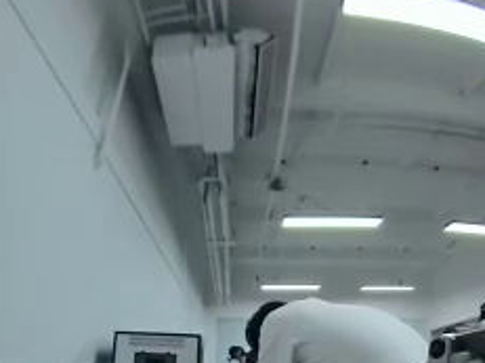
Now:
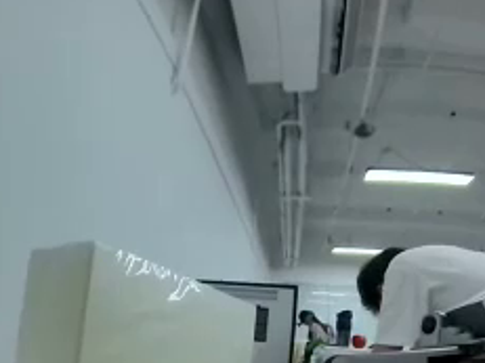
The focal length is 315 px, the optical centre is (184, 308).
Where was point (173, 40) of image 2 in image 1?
[97, 118]
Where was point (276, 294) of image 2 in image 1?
[182, 342]
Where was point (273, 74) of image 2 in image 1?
[194, 138]
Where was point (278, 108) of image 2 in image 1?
[202, 163]
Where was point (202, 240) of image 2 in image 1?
[126, 291]
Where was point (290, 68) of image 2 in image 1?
[209, 133]
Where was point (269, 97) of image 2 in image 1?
[194, 155]
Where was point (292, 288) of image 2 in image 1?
[196, 336]
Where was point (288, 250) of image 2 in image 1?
[220, 289]
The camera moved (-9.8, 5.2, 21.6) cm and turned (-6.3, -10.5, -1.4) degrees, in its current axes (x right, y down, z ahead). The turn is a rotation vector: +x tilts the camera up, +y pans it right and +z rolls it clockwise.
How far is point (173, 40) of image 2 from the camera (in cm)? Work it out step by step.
Match in image 1: (97, 118)
Lens distortion: too large to triangulate
Depth ≈ 107.6 cm
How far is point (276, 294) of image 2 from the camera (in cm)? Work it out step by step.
Match in image 1: (182, 342)
Lens distortion: small
Corrected for the turn = (182, 342) rotated by (6.3, 10.5, 1.4) degrees = (240, 308)
Disparity in x = 240 - 276 = -36 px
Pixels from centre = 240 - 184 = 56 px
Depth = (focal length · move right - pixels from centre · move ahead) / disparity = (315 · (-9.8) - 56 · 21.6) / (-36) = (-3087 - 1209.6) / (-36) = -4296.6 / (-36) = 119.4 cm
